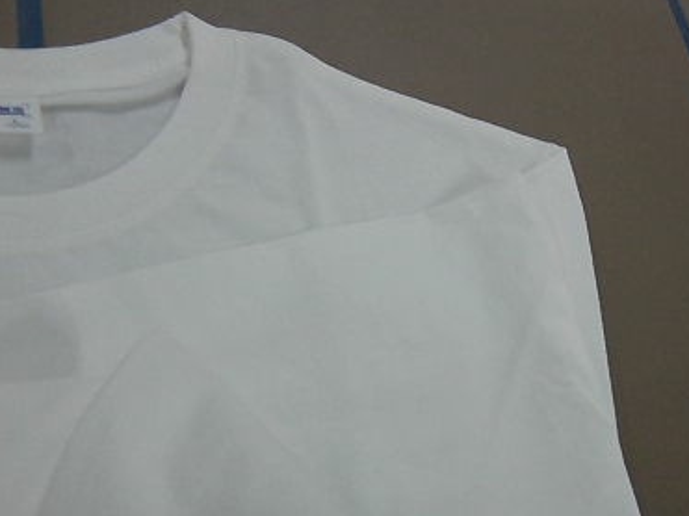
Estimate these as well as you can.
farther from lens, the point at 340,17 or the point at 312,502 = point at 340,17
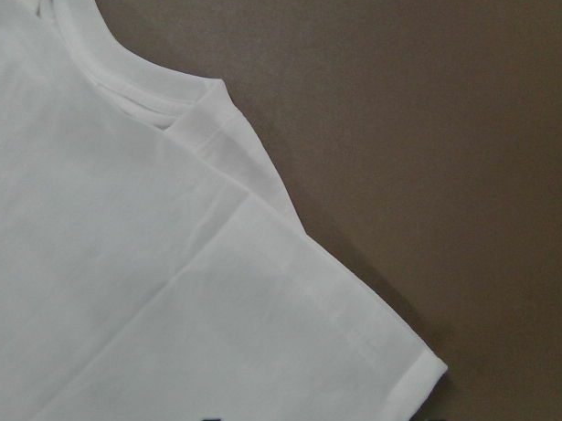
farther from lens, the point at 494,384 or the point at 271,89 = point at 271,89
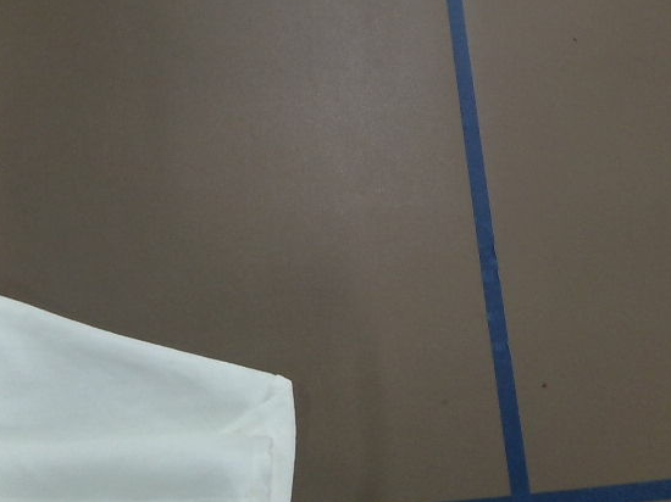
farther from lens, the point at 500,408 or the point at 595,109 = point at 595,109
